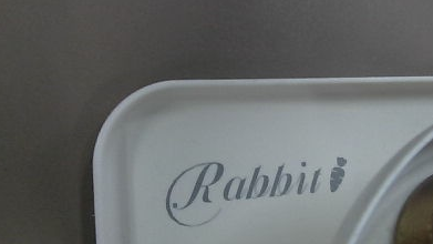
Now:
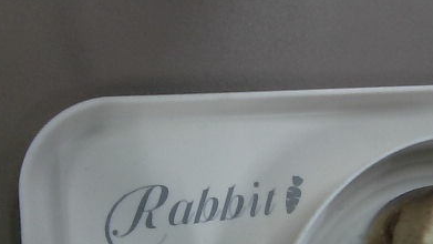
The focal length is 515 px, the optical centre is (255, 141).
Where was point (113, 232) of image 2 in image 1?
[173, 205]
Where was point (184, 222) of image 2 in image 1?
[237, 197]
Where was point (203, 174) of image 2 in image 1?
[255, 153]
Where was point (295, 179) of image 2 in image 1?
[339, 160]
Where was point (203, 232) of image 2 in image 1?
[254, 207]
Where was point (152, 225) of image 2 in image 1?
[208, 199]
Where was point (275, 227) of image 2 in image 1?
[320, 205]
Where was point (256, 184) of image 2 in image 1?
[303, 164]
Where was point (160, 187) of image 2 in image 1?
[216, 165]
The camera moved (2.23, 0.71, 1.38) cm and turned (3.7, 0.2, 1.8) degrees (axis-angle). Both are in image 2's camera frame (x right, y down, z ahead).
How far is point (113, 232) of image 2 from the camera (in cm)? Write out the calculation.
Same point in image 1: (173, 205)
Lens distortion: small
Corrected for the turn = (173, 205) rotated by (-3.7, -0.2, -1.8) degrees = (173, 242)
Shift in x = 173 − 113 = 60 px
Pixels from centre = 173 − 255 = -82 px
Depth = (focal length × move right − pixels from centre × move ahead) / shift = (515 × 2.23 − (-82) × 1.38) / 60 = (1148.45 − (-113.16)) / 60 = 1261.61 / 60 = 21.0 cm
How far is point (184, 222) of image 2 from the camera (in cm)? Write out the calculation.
Same point in image 1: (237, 197)
Lens distortion: small
Corrected for the turn = (237, 197) rotated by (-3.7, -0.2, -1.8) degrees = (237, 232)
Shift in x = 237 − 184 = 53 px
Pixels from centre = 237 − 255 = -18 px
Depth = (focal length × move right − pixels from centre × move ahead) / shift = (515 × 2.23 − (-18) × 1.38) / 53 = (1148.45 − (-24.84)) / 53 = 1173.29 / 53 = 22.1 cm
